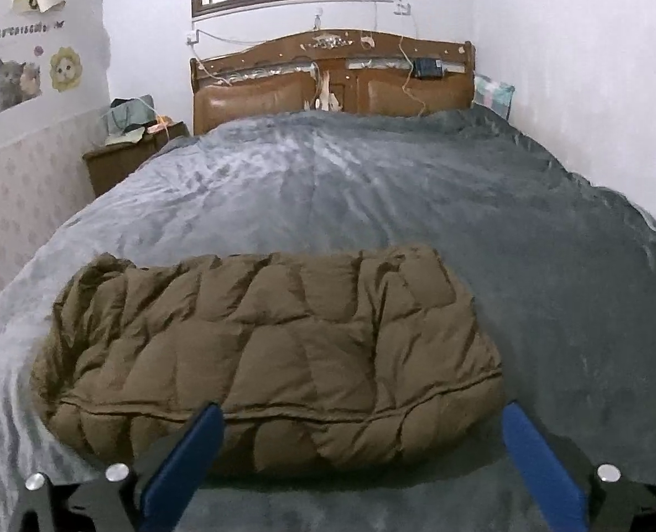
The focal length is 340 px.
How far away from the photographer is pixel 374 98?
71.87 inches

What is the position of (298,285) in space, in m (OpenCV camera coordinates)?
(-0.029, 0.019, 0.333)

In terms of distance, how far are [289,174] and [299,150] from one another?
310 millimetres

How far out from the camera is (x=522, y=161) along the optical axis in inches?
43.31

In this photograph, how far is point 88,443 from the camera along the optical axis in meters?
0.244

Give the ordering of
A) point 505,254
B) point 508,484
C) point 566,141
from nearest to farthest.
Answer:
point 508,484, point 505,254, point 566,141

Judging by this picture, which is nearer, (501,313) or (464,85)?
(501,313)

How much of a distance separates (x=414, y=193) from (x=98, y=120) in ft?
7.507

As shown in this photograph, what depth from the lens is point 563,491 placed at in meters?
0.056

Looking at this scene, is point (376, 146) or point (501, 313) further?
point (376, 146)

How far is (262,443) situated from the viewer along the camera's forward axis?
0.230m

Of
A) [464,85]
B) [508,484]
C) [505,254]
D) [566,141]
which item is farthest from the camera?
[464,85]

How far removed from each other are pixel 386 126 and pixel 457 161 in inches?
23.93

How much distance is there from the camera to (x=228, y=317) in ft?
1.010

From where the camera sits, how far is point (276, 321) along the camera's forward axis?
302mm

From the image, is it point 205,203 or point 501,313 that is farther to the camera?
point 205,203

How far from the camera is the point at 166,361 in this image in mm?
276

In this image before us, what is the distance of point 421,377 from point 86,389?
1.078 ft

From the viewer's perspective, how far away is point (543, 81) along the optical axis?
1099 millimetres

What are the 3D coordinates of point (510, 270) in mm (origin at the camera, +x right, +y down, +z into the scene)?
(312, 2, 529)

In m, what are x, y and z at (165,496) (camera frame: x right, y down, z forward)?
(-0.045, 0.058, 0.067)

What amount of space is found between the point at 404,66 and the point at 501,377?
6.834ft

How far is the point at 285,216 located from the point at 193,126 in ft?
5.553
